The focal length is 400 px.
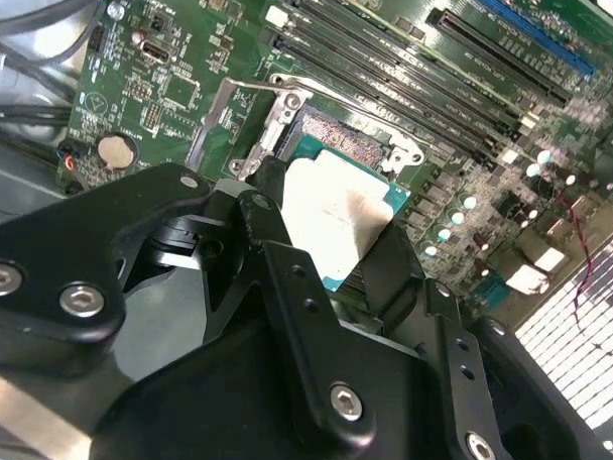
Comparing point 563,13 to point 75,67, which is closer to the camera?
point 563,13

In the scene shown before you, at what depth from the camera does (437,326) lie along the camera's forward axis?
9.9cm

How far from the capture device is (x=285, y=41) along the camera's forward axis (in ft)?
0.674

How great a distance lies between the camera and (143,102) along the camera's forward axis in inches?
8.83

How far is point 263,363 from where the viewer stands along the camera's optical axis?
0.071 meters

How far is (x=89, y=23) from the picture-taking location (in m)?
0.206

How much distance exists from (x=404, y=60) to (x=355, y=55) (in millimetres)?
27

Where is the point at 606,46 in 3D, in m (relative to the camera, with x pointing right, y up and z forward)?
(0.130, 0.079, 0.171)

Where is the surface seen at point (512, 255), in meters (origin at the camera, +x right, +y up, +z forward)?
(0.138, -0.017, 0.266)

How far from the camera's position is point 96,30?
0.664 ft

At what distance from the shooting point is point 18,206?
8.66 inches

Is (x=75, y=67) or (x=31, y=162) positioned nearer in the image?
(x=75, y=67)

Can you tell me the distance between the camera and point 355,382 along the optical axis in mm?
67

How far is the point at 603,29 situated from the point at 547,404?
0.484 ft

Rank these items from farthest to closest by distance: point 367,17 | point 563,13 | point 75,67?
point 75,67
point 367,17
point 563,13

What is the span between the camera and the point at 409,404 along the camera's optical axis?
0.078 meters

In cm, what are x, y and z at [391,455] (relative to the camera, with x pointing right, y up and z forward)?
(1.4, -3.7, 6.6)

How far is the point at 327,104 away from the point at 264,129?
3.8cm

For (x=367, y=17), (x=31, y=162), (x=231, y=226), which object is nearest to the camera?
(x=231, y=226)

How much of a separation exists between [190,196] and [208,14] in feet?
0.484

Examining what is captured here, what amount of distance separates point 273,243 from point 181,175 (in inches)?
1.32

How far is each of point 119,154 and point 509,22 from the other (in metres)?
0.228
